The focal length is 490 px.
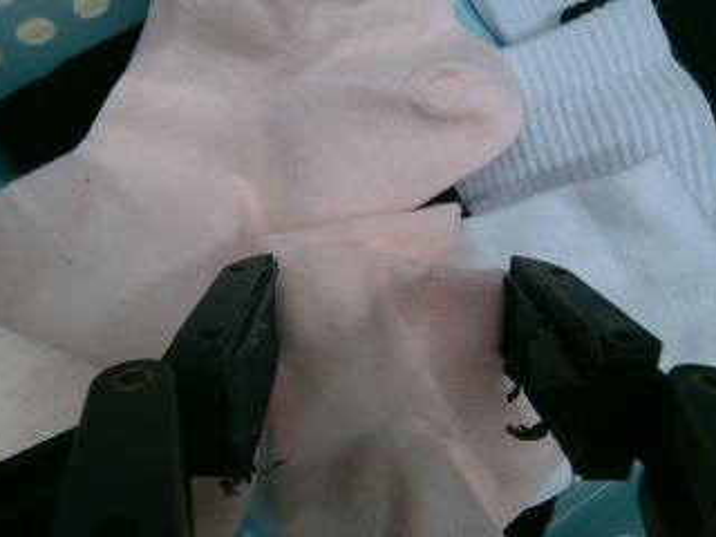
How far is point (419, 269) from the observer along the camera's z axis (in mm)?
100

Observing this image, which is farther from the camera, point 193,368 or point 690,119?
point 690,119

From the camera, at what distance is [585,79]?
13.4 cm

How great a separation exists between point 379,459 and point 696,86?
128 mm

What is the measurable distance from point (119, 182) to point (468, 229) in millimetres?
89

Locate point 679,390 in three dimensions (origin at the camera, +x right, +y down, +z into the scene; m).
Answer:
(0.042, 0.016, 0.064)

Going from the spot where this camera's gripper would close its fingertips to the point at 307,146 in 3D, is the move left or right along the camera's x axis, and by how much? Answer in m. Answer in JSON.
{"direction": "left", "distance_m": 0.021}

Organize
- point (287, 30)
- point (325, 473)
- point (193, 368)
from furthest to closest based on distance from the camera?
1. point (287, 30)
2. point (325, 473)
3. point (193, 368)

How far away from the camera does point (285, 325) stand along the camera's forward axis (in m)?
0.10

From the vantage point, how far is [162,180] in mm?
124

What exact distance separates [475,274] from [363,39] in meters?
0.07

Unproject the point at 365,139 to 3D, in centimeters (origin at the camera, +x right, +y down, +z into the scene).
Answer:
(0.2, -3.3, 12.3)

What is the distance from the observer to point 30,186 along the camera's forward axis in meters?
0.10

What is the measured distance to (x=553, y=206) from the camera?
126 millimetres

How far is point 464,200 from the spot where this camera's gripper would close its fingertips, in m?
0.04

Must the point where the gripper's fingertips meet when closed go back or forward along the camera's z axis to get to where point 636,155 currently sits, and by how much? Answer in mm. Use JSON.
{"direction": "forward", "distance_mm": 18}

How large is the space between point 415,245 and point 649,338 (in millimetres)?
49

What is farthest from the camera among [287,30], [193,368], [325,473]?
[287,30]

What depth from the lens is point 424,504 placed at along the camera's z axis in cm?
9.0

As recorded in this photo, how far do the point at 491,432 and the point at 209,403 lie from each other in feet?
0.20

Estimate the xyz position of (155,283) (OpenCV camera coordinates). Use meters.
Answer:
(-0.039, 0.003, 0.093)

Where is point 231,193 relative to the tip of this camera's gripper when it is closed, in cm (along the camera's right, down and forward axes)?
(-4.1, -2.8, 1.5)

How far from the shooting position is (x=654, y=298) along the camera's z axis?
0.13 m

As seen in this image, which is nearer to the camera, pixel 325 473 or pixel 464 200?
pixel 325 473

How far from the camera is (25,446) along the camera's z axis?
0.06m

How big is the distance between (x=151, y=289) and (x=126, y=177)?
44 mm
